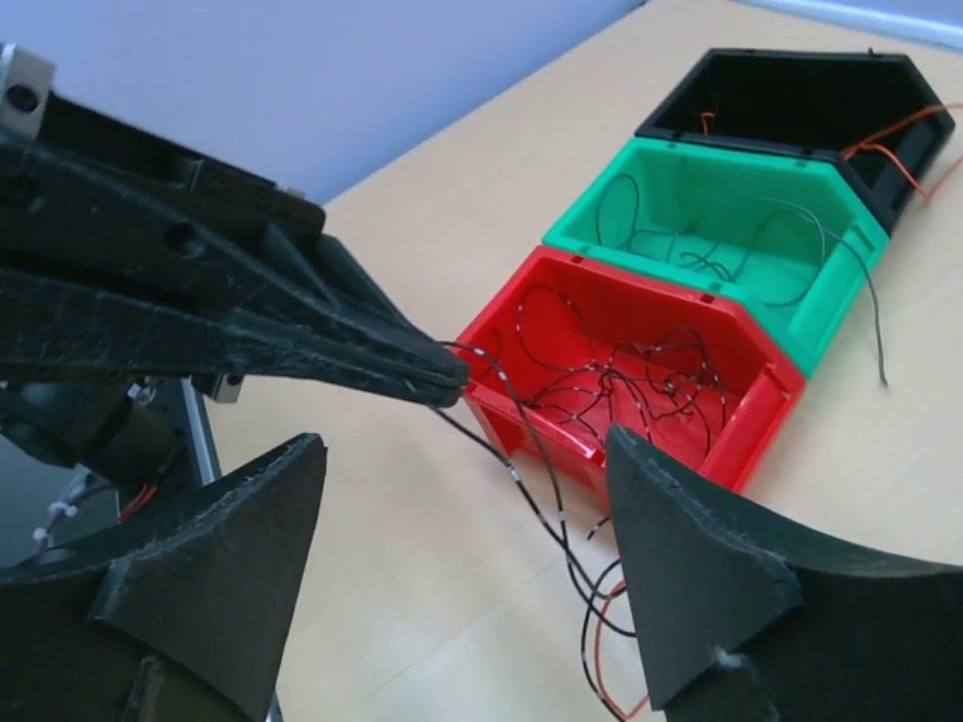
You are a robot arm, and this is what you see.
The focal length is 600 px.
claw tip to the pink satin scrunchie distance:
Pink satin scrunchie not found
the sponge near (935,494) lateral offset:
Can't see any sponge
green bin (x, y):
(820,294)
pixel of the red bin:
(760,394)
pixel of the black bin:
(903,136)
